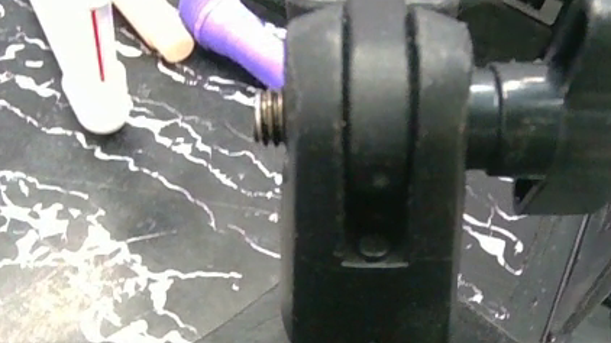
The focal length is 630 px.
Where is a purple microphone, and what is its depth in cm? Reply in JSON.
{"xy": [228, 29], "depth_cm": 46.6}
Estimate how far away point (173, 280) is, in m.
0.370
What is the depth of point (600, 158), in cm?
6.4
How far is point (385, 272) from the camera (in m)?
0.061
